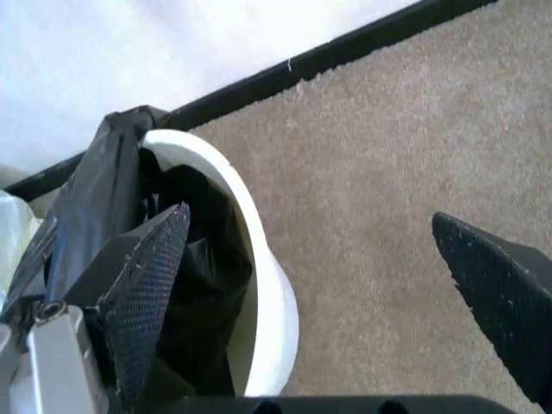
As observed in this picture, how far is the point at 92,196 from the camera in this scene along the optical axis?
23.8cm

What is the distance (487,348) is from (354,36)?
16.68 inches

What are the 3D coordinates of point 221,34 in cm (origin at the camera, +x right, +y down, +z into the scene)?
(-8.7, -21.8, 46.2)

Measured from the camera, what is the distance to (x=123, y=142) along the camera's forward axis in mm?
256

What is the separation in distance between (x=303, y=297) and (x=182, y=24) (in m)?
0.380

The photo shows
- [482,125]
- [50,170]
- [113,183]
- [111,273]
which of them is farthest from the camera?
[50,170]

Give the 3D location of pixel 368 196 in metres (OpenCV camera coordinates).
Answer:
(0.161, -0.017, 0.473)

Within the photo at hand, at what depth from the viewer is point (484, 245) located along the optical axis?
8.8cm

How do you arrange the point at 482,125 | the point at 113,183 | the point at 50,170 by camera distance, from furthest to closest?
the point at 50,170 → the point at 482,125 → the point at 113,183

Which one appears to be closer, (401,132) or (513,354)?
(513,354)

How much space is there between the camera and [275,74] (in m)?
0.540

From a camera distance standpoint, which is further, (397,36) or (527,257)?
(397,36)

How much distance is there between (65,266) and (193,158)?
12.4cm

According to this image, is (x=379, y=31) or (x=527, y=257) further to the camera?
(x=379, y=31)

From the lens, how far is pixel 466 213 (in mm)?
423

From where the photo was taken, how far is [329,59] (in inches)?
21.02

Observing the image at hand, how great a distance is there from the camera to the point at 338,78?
543 mm

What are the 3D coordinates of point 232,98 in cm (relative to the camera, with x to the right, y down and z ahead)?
(-8.4, -16.8, 56.7)

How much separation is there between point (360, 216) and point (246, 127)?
26.6 cm

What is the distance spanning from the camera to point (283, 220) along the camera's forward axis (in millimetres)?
506

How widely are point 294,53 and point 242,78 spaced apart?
0.347 feet

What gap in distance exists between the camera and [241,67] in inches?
20.50

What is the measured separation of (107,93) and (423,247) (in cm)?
58.0
